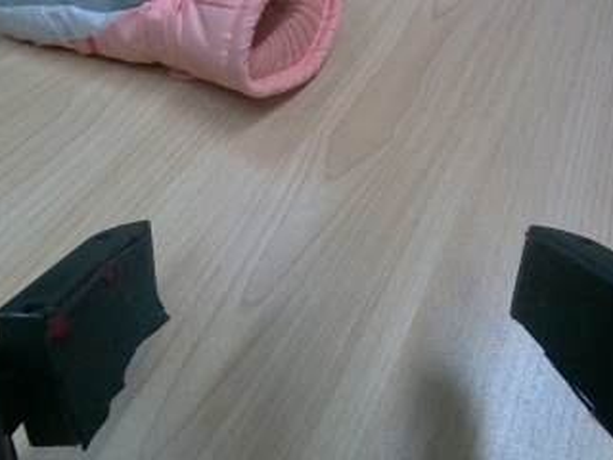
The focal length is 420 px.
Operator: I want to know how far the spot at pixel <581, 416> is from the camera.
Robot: 109 mm
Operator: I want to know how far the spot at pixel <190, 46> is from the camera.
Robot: 165 mm
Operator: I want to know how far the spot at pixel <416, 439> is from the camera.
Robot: 107 mm
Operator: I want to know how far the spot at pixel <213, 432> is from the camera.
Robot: 109 mm
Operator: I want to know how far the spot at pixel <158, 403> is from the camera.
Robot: 113 mm
